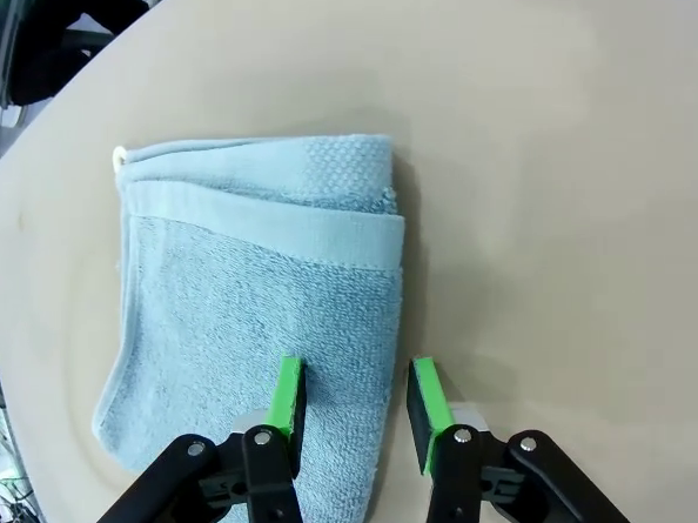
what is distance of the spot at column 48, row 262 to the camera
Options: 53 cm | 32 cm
32 cm

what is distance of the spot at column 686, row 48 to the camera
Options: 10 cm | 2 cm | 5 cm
10 cm

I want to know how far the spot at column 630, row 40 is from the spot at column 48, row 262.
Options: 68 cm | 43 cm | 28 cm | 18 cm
43 cm

